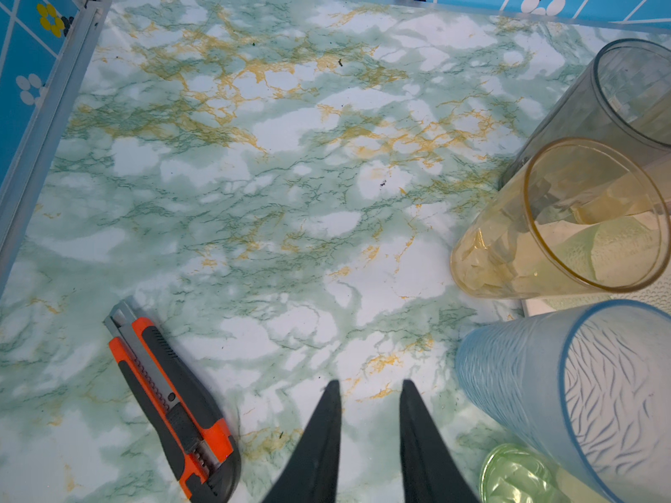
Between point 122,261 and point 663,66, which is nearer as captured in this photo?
point 663,66

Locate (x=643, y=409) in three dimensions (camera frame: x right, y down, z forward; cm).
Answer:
(17.1, 8.3, 14.1)

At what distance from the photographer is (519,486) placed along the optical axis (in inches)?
8.50

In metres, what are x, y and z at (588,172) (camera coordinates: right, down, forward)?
(0.157, -0.046, 0.154)

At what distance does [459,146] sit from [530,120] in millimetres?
102

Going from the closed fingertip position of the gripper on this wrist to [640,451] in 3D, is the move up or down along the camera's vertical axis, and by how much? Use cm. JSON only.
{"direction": "down", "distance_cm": 5.3}

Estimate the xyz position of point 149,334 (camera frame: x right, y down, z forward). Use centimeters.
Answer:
(-14.4, 6.0, 24.7)

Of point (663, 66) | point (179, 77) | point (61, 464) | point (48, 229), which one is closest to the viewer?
point (663, 66)

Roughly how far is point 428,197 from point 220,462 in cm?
27.0

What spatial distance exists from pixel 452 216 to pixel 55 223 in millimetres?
370

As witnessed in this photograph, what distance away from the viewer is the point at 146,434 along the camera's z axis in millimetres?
242

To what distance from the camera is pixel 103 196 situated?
0.953 feet

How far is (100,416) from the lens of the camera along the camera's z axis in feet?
0.807

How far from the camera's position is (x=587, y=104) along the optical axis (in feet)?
0.521

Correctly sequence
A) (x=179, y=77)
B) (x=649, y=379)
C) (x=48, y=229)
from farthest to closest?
1. (x=179, y=77)
2. (x=48, y=229)
3. (x=649, y=379)

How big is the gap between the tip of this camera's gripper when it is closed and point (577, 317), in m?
0.104

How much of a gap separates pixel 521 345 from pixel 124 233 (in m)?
0.328

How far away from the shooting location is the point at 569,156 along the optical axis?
14.9 cm

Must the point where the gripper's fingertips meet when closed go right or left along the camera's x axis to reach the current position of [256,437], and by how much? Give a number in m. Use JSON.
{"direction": "left", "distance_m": 0.070}

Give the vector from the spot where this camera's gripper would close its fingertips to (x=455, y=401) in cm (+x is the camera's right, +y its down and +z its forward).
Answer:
(9.3, 7.5, 14.3)

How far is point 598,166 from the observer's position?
0.148 metres

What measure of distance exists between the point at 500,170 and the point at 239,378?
0.322 m

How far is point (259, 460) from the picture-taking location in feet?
0.771

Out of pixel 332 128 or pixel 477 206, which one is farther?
pixel 332 128

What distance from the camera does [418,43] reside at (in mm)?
336

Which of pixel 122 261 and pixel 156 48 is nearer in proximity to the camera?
pixel 122 261

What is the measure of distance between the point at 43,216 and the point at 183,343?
17.0 centimetres
